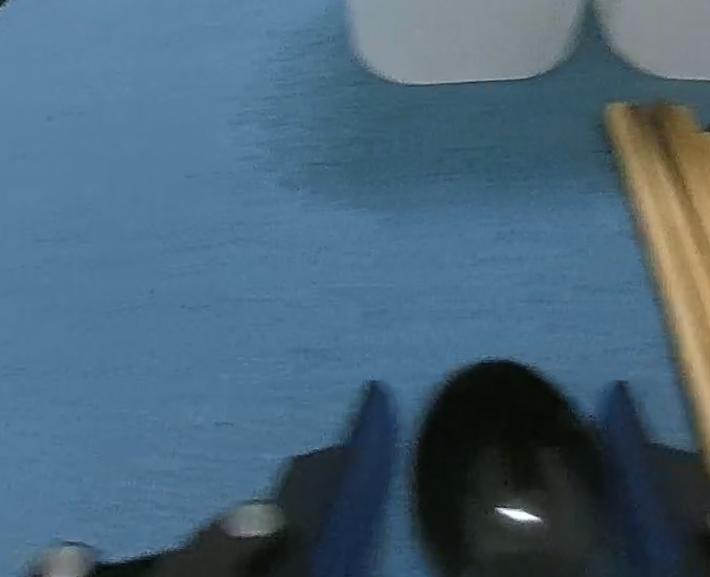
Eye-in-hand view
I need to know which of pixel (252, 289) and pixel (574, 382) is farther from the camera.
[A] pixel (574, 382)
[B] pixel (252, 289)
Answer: B
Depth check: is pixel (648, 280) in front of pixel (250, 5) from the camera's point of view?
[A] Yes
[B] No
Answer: A
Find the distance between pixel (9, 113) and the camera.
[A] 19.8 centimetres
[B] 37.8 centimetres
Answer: A
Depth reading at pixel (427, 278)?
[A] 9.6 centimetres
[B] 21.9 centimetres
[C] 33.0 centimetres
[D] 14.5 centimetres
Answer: D
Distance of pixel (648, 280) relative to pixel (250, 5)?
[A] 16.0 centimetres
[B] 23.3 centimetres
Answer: A
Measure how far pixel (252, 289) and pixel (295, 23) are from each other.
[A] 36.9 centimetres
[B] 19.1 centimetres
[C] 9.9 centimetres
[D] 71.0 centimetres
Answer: C
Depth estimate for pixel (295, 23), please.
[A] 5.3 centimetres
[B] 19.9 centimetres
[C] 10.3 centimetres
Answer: B
